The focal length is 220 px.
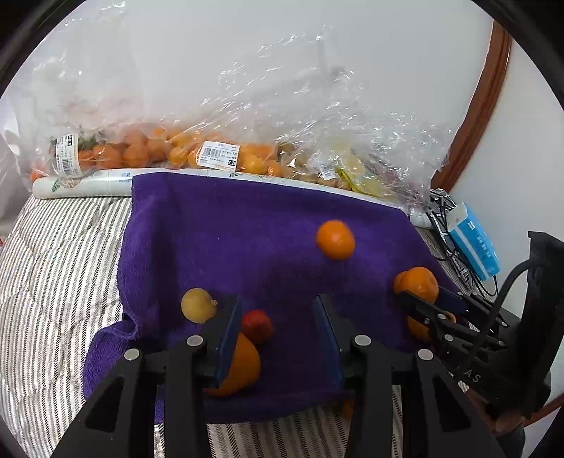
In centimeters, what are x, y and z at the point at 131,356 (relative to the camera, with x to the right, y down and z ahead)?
(-5.8, 4.4, 6.2)

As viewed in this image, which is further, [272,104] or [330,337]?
[272,104]

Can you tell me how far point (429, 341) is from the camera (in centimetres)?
16.4

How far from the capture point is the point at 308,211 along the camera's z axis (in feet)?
0.828

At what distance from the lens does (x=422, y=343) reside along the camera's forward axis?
17.0cm

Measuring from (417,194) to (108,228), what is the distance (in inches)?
16.34

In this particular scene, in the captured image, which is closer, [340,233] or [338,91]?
[340,233]

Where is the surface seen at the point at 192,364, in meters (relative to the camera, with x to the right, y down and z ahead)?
(-0.031, 0.043, 0.065)

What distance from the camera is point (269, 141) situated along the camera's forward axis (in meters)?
0.293

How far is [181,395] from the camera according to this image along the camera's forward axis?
4.9cm

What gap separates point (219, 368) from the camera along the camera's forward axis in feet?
0.224

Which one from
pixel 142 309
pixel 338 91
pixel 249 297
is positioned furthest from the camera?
pixel 338 91

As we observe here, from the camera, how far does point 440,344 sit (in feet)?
0.334

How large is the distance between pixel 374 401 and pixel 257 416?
7.8 cm

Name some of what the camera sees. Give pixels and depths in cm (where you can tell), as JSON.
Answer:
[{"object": "red fruit", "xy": [257, 326], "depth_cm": 13.6}, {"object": "purple towel", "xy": [247, 226], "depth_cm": 22.1}, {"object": "white roll", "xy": [88, 183]}, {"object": "small yellow fruit", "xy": [198, 305], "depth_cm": 13.3}]

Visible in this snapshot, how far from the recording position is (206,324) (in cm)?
8.9

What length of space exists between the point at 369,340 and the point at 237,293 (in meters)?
0.118

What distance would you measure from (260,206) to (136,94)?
0.241m
